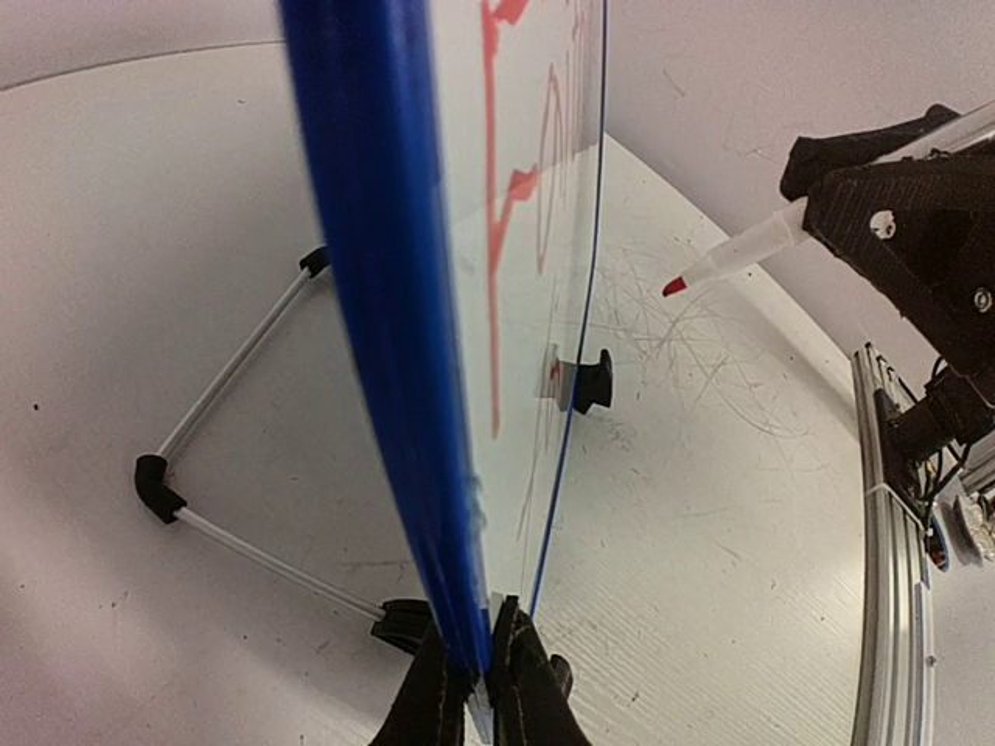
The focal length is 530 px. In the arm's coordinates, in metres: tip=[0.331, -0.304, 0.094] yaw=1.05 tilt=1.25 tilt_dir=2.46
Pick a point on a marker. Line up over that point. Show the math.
Marker: at (771, 240)
Where the gripper would land: (366, 687)
Error right in the picture ≈ 0.048 m
Error up in the picture ≈ 0.076 m
Picture right, in the arm's axes = (cos(yaw), sin(yaw)) = (cos(1.05), sin(1.05)) = (0.498, 0.867)
Picture up, in the arm's axes = (-sin(yaw), cos(yaw)) = (-0.867, 0.498)
Move = error right × picture right + error up × picture up = 0.048 × (0.498, 0.867) + 0.076 × (-0.867, 0.498) = (-0.042, 0.079) m
Goal = tip + move = (0.331, -0.304) + (-0.042, 0.079) = (0.289, -0.225) m
Distance to move = √((-0.042)² + 0.079²) = 0.089 m
Already lined up (within 0.02 m)? 0.089 ≥ 0.02, so no
